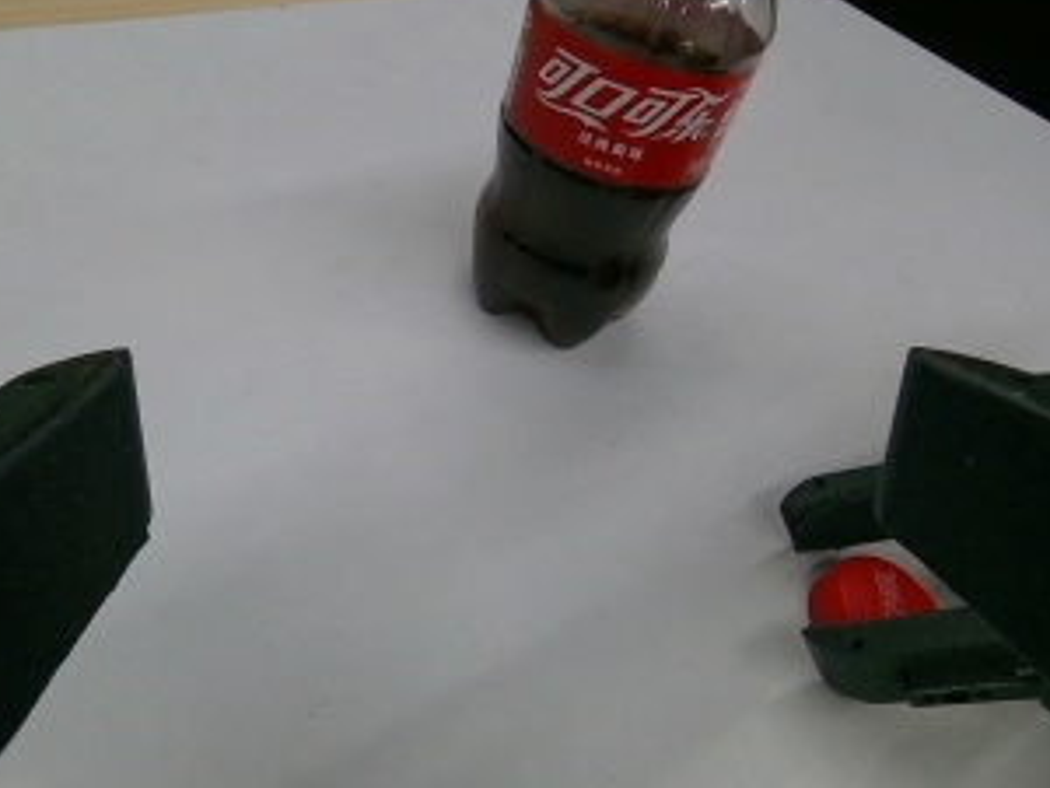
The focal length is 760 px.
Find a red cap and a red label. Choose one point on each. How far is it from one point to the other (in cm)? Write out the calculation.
Red cap: pixel (866, 590), depth ~ 19.2 cm
Red label: pixel (624, 117), depth ~ 18.6 cm
Gap across the image ~ 13.4 cm
Depth gap = 19.2 - 18.6 = 0.6 cm
Distance = sqrt(gap across the image**2 + depth gap**2) = sqrt(13.4**2 + 0.6**2) = 13.4 cm
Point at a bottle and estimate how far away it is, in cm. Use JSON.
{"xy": [649, 22], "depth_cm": 17.5}
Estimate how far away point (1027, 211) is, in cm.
37.5
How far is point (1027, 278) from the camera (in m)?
0.334
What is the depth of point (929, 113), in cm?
43.1
